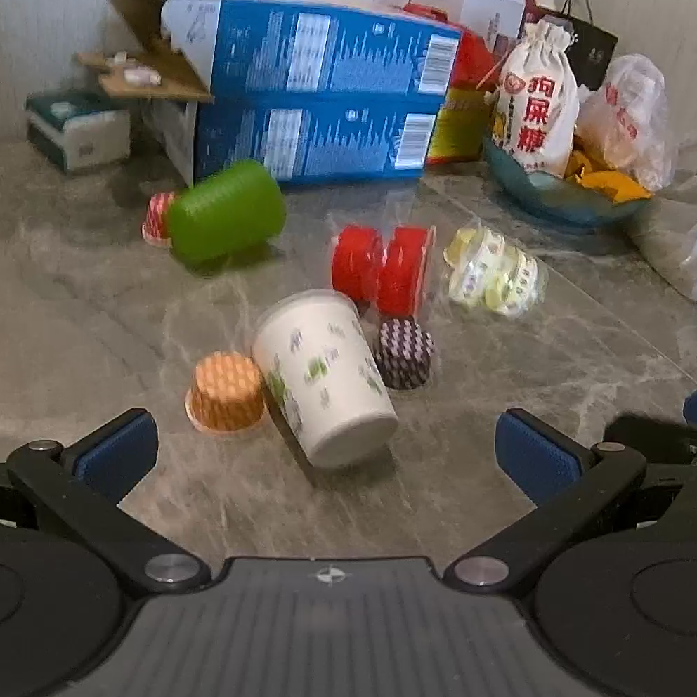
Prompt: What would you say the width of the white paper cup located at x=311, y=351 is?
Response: Just about 0.058 m.

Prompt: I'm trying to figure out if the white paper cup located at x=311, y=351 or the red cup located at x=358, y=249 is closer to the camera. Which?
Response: The white paper cup.

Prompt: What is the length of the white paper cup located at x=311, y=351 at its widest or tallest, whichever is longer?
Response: Probably 0.100 m.

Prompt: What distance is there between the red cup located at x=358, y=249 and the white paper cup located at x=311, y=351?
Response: That's roughly 0.131 m.

